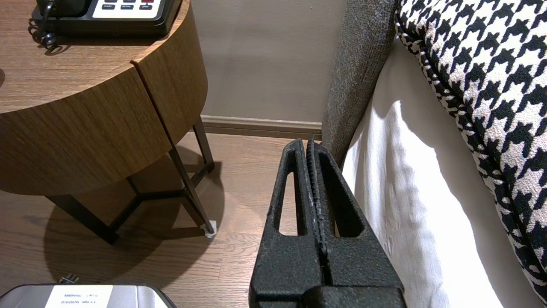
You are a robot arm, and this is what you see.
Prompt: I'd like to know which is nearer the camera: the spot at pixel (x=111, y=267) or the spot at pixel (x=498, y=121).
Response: spot at pixel (x=498, y=121)

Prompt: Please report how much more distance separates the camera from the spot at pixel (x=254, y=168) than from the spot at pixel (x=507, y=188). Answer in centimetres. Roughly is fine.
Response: 71

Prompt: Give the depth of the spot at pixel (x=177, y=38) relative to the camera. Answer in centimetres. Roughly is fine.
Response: 36

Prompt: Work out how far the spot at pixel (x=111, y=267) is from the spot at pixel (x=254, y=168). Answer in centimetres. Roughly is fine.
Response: 47

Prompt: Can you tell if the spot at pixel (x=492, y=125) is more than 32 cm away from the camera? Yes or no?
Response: No

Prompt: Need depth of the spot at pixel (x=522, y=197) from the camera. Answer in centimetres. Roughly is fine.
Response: 16

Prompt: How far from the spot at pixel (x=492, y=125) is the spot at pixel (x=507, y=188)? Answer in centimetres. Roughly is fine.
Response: 4

